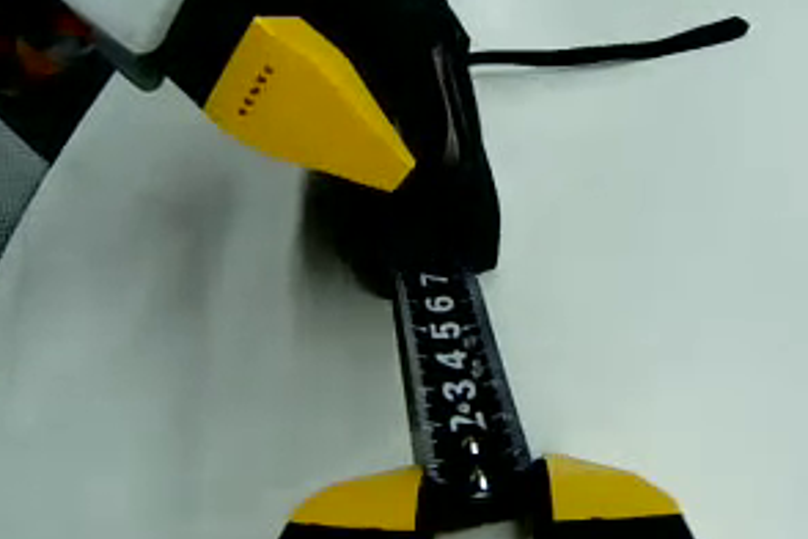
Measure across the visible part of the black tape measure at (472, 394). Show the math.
Physical size ≈ 2.3 cm
Opposite edges: (409, 403), (510, 390)
Apparent size = sqrt((510 - 409)^2 + (403 - 390)^2) = 102 px
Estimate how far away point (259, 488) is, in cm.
13.1
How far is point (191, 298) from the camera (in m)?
0.187
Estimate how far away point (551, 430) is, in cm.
13.6
